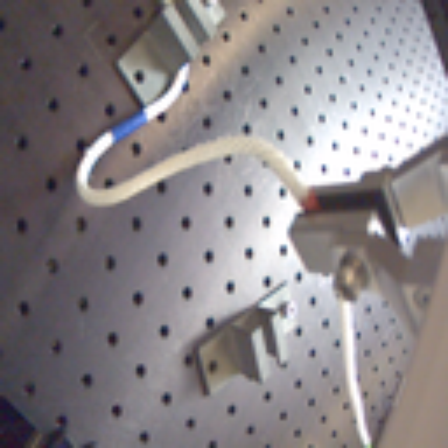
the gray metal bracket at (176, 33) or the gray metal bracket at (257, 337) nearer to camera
the gray metal bracket at (176, 33)
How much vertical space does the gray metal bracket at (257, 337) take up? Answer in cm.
2.9cm
